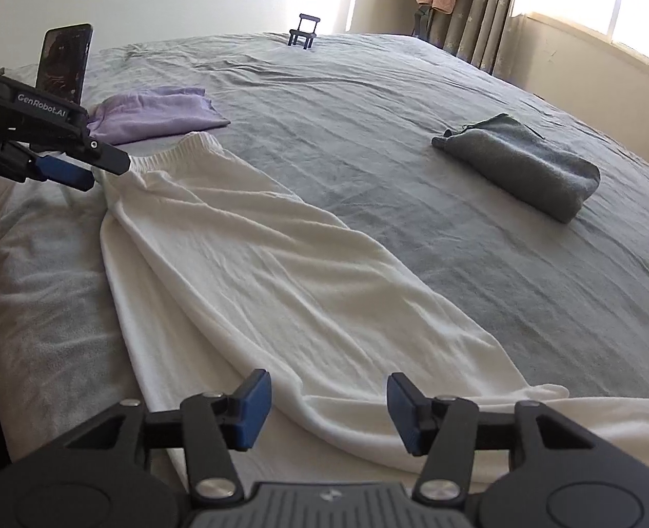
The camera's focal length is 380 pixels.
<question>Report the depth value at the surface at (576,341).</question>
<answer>0.258 m.</answer>
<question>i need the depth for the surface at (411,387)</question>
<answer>0.113 m.</answer>
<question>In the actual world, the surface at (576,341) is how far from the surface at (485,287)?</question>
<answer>0.093 m.</answer>
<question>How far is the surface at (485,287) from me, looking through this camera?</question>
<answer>0.290 m.</answer>
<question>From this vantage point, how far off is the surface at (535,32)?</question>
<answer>1.924 m.</answer>
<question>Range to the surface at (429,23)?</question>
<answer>2.271 m.</answer>
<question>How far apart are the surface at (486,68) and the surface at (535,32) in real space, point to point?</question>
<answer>0.474 m.</answer>
